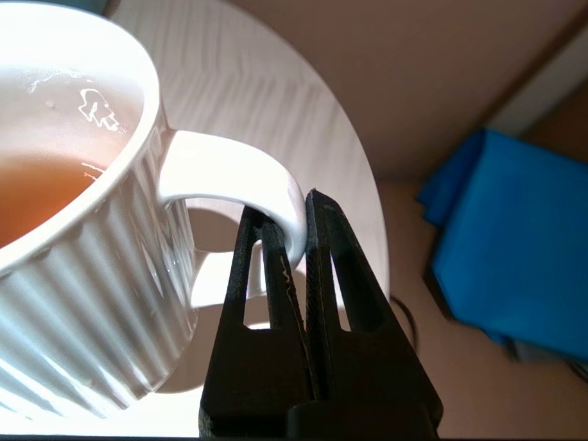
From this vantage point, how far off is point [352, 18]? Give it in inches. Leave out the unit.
19.1

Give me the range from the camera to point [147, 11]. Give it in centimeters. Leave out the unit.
39.4

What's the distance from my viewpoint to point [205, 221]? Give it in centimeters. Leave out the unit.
30.3

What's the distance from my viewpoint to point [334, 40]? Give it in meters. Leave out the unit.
0.512

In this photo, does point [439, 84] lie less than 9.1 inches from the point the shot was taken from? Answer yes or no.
No.

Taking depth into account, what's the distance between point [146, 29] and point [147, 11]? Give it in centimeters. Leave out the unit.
2.6

